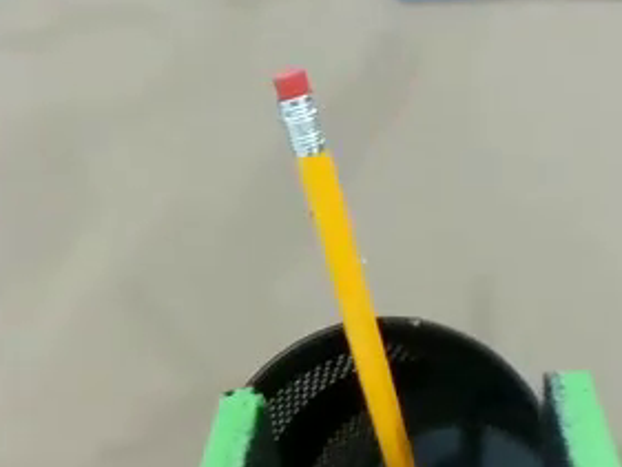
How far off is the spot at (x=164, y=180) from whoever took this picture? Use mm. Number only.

355

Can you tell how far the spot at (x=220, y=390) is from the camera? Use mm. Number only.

299

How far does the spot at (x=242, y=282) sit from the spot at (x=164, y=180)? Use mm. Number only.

69

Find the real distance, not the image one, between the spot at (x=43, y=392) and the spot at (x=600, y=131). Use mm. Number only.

253

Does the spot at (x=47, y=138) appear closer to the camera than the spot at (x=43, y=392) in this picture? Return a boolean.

False

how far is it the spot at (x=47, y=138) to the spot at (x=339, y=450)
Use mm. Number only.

255

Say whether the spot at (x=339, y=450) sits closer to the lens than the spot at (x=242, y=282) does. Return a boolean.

True

